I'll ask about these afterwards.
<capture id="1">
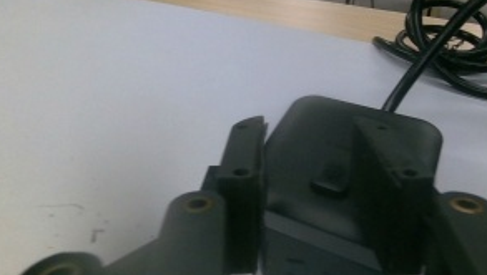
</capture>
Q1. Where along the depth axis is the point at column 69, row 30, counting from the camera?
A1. ~36.2 cm

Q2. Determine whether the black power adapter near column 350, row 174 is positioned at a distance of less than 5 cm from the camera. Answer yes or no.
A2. no

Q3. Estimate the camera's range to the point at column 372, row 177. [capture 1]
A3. ~8.3 cm

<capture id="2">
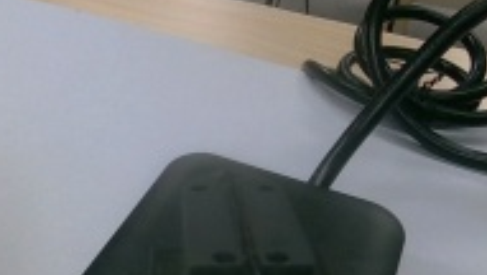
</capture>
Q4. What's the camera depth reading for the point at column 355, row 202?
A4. ~13.5 cm

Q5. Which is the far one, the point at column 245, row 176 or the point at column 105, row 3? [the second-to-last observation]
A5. the point at column 105, row 3

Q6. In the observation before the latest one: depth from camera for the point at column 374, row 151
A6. ~8.5 cm

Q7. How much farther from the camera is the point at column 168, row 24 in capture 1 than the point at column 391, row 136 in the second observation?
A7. 9.5 cm

